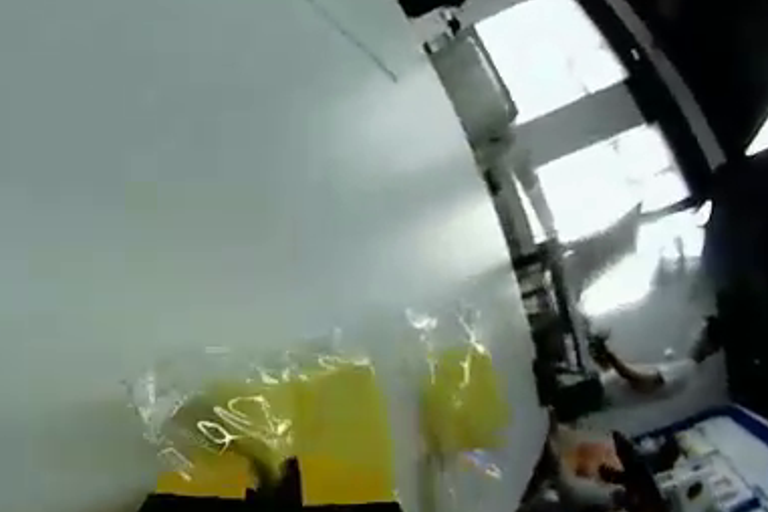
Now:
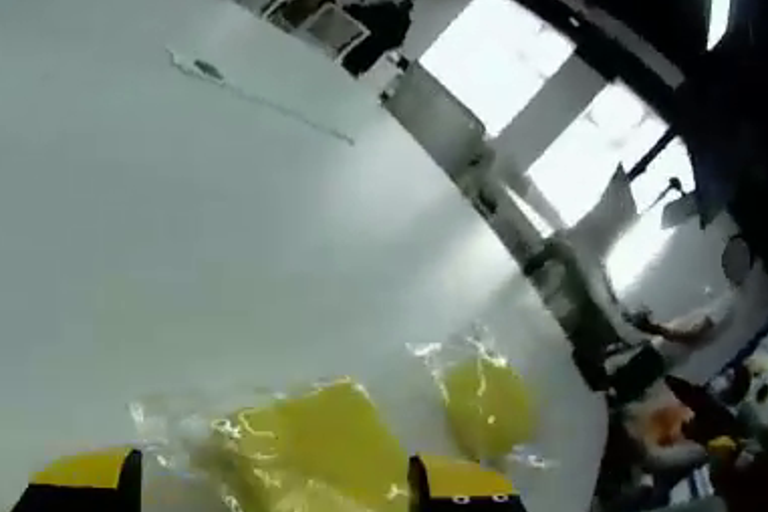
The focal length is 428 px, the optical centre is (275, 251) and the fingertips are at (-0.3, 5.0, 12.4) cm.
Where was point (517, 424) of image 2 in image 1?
[485, 427]
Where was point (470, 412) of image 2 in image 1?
[445, 401]
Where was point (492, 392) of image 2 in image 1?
[474, 387]
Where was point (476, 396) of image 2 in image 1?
[458, 388]
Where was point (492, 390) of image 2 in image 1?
[474, 385]
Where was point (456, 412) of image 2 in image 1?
[434, 398]
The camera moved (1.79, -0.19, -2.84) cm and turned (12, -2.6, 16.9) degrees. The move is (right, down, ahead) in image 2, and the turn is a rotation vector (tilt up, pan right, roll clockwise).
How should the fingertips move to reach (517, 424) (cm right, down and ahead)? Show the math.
Match in image 1: (485, 427)
Lens distortion: too large to triangulate
Estimated depth ≈ 26.2 cm
Right of the camera ≈ 17.9 cm
Down from the camera ≈ 12.8 cm
Offset = (right, down, depth) − fingertips = (17.9, 12.8, 26.2) − (-0.3, 5.0, 12.4) = (18.2, 7.8, 13.8) cm
If I closed now, would that point be between the fingertips? no
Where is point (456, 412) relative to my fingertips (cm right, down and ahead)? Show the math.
Match in image 1: (434, 398)
Lens distortion: too large to triangulate
Estimated depth ≈ 25.7 cm
Right of the camera ≈ 12.3 cm
Down from the camera ≈ 10.9 cm
Offset = (right, down, depth) − fingertips = (12.3, 10.9, 25.7) − (-0.3, 5.0, 12.4) = (12.6, 5.9, 13.3) cm
If I closed now, would that point be between the fingertips? no
